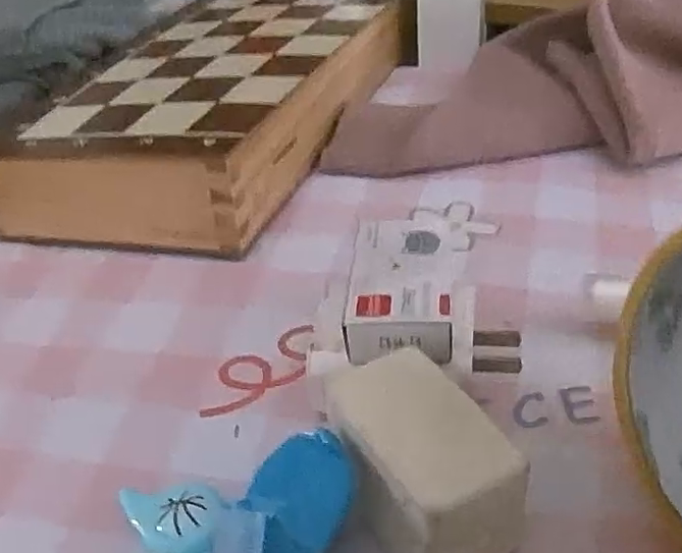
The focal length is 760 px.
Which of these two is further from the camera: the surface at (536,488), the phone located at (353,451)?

not in view

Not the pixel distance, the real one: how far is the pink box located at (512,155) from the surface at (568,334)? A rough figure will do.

not in the image

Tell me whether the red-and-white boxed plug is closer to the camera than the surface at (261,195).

yes

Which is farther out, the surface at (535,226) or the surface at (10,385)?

the surface at (535,226)

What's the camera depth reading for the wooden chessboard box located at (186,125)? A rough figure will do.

0.32 m

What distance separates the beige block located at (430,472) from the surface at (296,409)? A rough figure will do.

0.08 m

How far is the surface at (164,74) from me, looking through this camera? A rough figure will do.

0.38 m

